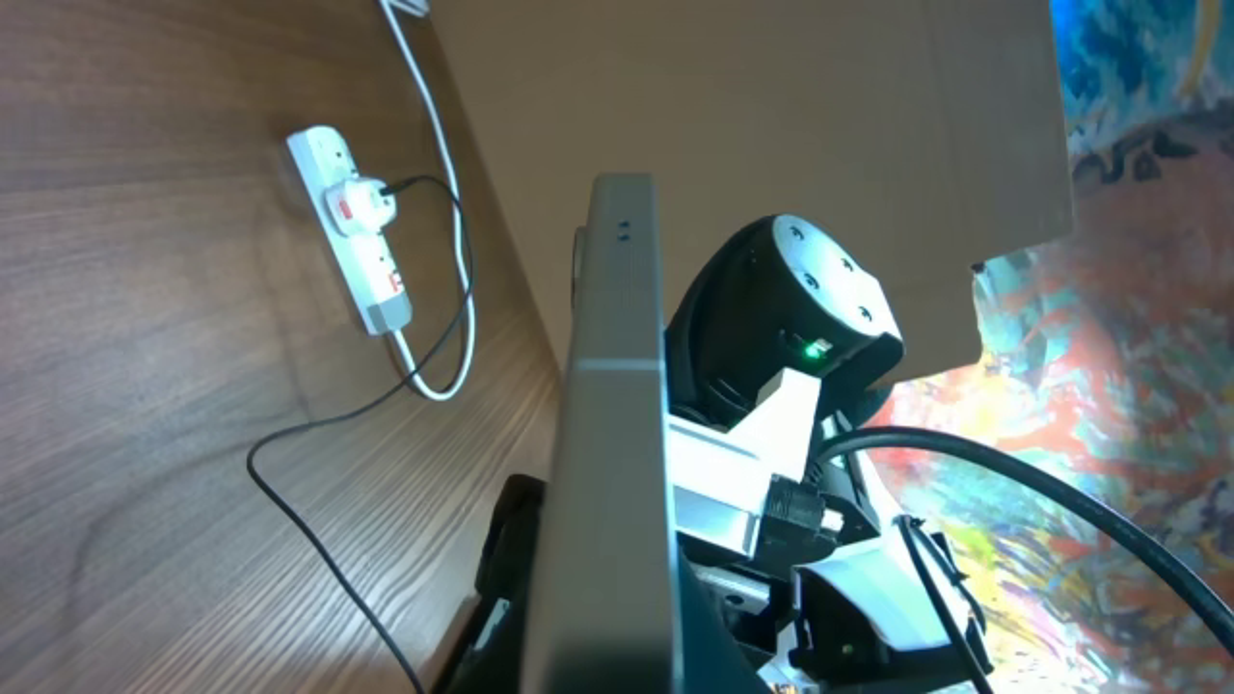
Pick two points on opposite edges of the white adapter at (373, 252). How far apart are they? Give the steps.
Physical size ≈ 20.3 cm
Edges: (320, 126), (405, 325)
Size in the image = √((405 - 320)² + (325 - 126)²) = 216 px
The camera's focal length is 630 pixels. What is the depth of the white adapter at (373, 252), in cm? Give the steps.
Depth = focal length × physical size / size in the image = 630 × 20.3 / 216 = 59.2 cm
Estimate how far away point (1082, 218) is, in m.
2.139
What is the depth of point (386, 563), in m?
0.573
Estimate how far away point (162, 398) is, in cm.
41.0
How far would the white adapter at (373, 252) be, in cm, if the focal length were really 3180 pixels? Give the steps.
Depth = focal length × physical size / size in the image = 3180 × 20.3 / 216 = 298.9 cm
